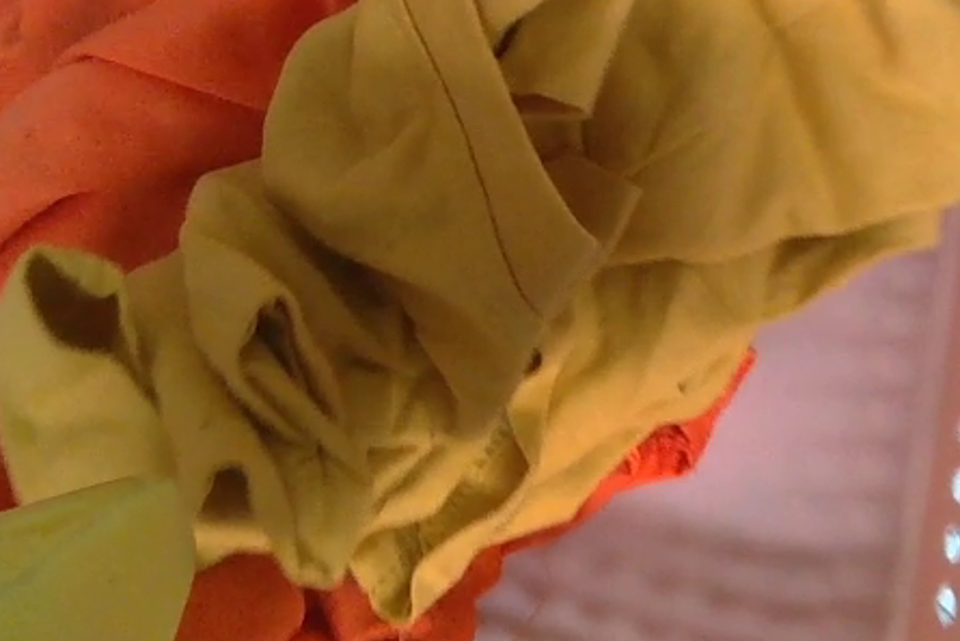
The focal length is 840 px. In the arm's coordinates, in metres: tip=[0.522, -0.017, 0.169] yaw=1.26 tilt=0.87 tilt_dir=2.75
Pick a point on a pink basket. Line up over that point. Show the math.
Pink basket: pixel (818, 577)
Where the gripper would land: (550, 546)
Gap right in the image ≈ 0.074 m
Gap up in the image ≈ -0.009 m
Image right, in the arm's axes = (cos(yaw), sin(yaw)) = (cos(1.26), sin(1.26)) = (0.306, 0.952)
Image up, in the arm's axes = (-sin(yaw), cos(yaw)) = (-0.952, 0.306)
Move = gap right × image right + gap up × image up = 0.074 × (0.306, 0.952) + (-0.009) × (-0.952, 0.306) = (0.031, 0.068) m
New position = tip + move = (0.522, -0.017) + (0.031, 0.068) = (0.553, 0.051) m
Distance to move = √(0.031² + 0.068²) = 0.075 m
Lined up before the move (within 0.02 m)? 0.075 ≥ 0.02, so no
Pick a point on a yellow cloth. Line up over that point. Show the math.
Yellow cloth: pixel (622, 113)
Where the gripper would land: (550, 546)
Gap right in the image ≈ 0.010 m
Gap up in the image ≈ 0.077 m
Image right, in the arm's axes = (cos(yaw), sin(yaw)) = (cos(1.26), sin(1.26)) = (0.306, 0.952)
Image up, in the arm's axes = (-sin(yaw), cos(yaw)) = (-0.952, 0.306)
Move = gap right × image right + gap up × image up = 0.010 × (0.306, 0.952) + 0.077 × (-0.952, 0.306) = (-0.070, 0.033) m
New position = tip + move = (0.522, -0.017) + (-0.070, 0.033) = (0.452, 0.016) m
Distance to move = √((-0.070)² + 0.033²) = 0.077 m
Lined up before the move (within 0.02 m)? 0.077 ≥ 0.02, so no
